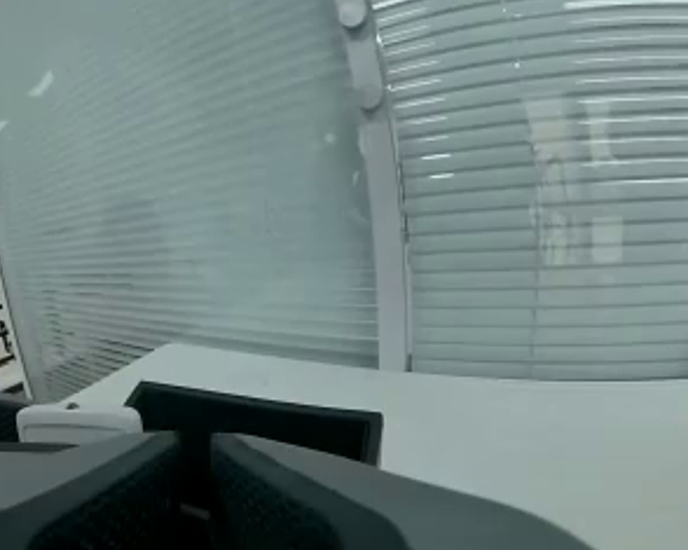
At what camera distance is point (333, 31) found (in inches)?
15.65

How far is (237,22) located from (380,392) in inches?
20.47

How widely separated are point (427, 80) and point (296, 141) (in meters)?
0.173

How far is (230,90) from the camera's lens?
44.4 centimetres

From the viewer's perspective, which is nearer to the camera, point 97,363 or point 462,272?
point 462,272

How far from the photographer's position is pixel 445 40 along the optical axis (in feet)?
1.225

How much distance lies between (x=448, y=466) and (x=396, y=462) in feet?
0.153

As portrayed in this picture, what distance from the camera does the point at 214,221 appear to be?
0.502 meters

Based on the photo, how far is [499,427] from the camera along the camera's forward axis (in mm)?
368

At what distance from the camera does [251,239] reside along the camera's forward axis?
49.7 centimetres

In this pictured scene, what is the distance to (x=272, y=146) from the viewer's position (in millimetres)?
454

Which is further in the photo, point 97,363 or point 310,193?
point 97,363

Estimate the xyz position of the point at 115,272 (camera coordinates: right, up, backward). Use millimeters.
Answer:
(-431, 3, -581)

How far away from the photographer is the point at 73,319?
0.658 metres

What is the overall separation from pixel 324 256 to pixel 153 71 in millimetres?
401

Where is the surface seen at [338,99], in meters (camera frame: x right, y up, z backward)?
(0.003, 0.213, -0.421)

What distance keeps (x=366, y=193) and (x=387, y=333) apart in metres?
0.174

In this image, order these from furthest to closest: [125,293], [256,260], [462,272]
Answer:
[125,293], [256,260], [462,272]

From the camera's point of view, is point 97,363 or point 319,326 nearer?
point 319,326

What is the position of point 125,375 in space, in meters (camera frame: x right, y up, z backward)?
(-0.316, -0.160, -0.450)

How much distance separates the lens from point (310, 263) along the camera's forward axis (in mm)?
485

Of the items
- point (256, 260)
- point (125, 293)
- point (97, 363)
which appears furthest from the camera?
point (97, 363)

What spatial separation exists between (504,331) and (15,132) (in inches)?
41.38
